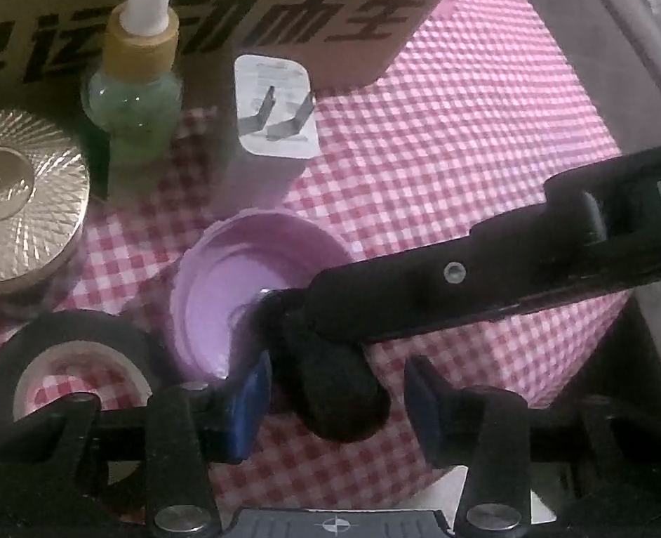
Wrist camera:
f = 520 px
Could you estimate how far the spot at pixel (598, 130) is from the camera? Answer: roughly 0.352 m
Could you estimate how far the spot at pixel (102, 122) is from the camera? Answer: roughly 0.143 m
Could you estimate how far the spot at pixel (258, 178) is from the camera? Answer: roughly 0.179 m
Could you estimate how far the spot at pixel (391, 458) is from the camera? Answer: roughly 0.195 m
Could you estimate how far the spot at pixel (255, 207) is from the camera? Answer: roughly 0.198 m
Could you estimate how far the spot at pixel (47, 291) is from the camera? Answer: roughly 0.153 m
